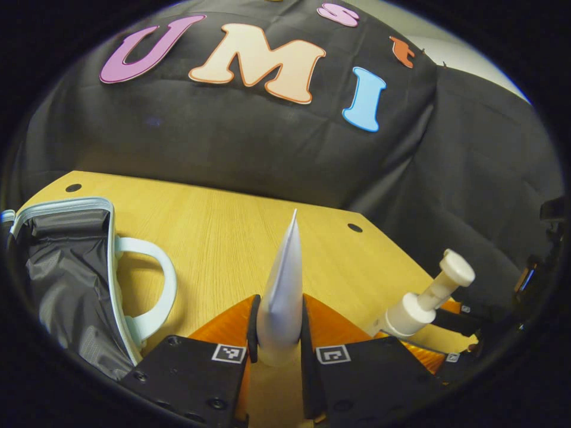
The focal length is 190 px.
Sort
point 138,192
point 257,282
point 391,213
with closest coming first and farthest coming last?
point 257,282, point 138,192, point 391,213

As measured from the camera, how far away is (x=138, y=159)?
1.287 feet

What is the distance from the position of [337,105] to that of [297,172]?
0.273m

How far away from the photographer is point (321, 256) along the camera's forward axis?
0.370 meters

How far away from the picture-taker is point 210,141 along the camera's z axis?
435 mm

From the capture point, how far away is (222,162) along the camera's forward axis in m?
0.480

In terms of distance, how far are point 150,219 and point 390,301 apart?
0.494 meters

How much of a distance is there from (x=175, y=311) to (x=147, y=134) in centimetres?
48.0

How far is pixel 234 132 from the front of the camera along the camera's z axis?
44.1 cm

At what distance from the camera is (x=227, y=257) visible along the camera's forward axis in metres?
0.288

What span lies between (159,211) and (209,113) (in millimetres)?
297

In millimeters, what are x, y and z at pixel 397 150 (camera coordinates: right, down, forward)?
(422, -278, 596)

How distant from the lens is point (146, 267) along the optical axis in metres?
0.198

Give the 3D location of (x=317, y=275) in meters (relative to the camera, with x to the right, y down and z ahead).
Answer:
(0.055, 0.121, 0.310)

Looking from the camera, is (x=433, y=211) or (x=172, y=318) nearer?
(x=172, y=318)

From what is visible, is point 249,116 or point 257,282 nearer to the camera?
point 257,282

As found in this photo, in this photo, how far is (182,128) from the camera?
39.1 centimetres

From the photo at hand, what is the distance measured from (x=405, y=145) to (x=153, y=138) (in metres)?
0.851

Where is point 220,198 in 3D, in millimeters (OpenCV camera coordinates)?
(-168, -46, 475)

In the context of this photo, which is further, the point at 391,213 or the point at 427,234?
the point at 391,213

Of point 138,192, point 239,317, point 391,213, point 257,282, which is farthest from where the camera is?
point 391,213

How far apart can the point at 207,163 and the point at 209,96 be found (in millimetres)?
210

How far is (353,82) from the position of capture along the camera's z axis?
0.437m
